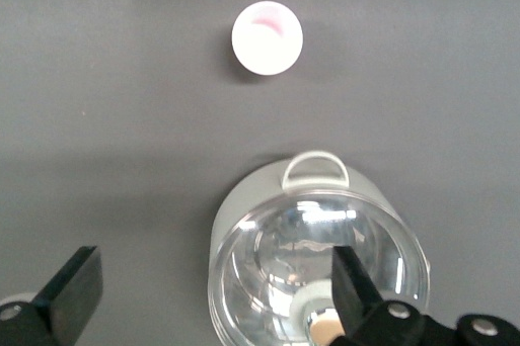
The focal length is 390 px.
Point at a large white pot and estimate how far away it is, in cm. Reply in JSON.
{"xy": [263, 303], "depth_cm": 51.6}
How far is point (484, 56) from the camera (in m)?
0.512
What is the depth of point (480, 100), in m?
0.522
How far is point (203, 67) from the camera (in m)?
0.517
